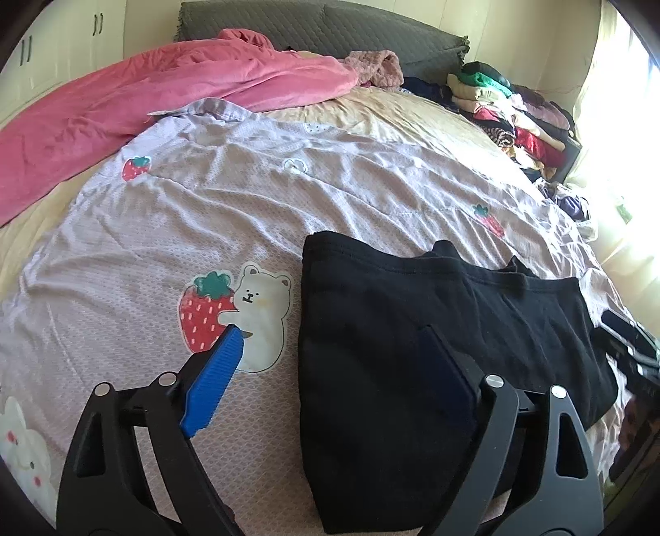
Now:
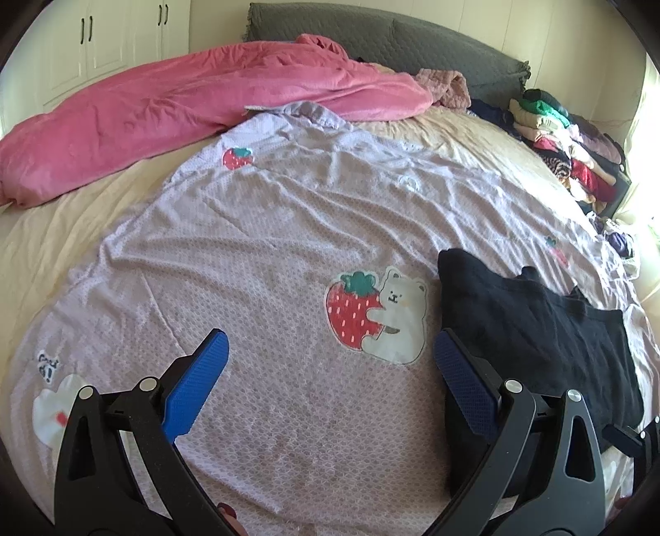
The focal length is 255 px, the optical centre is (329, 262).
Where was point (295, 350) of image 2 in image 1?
[150, 360]
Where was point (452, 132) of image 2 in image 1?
[377, 109]
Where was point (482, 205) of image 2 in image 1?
[387, 178]
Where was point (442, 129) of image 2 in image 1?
[365, 108]
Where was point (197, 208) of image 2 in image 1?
[90, 226]
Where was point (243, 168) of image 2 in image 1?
[137, 178]
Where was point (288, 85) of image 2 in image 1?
[194, 83]
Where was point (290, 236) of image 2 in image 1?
[158, 243]
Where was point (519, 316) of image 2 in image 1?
[415, 306]
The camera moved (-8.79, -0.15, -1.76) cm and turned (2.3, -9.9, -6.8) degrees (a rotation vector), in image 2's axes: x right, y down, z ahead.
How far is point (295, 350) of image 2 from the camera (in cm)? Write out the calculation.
Same point in image 1: (150, 360)
Lens distortion: too large to triangulate
Depth ≈ 17.7 cm
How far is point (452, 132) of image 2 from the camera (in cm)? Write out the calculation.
Same point in image 1: (377, 109)
Lens distortion: too large to triangulate
Depth ≈ 75.9 cm
